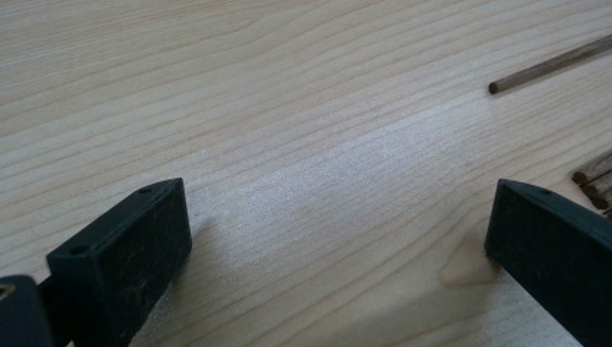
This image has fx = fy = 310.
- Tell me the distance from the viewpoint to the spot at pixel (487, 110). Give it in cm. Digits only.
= 15
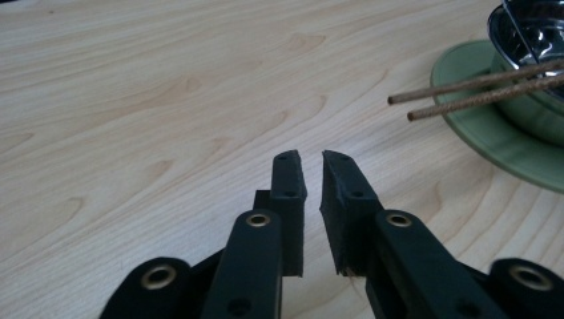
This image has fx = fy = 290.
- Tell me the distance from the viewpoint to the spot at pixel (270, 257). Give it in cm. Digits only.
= 6
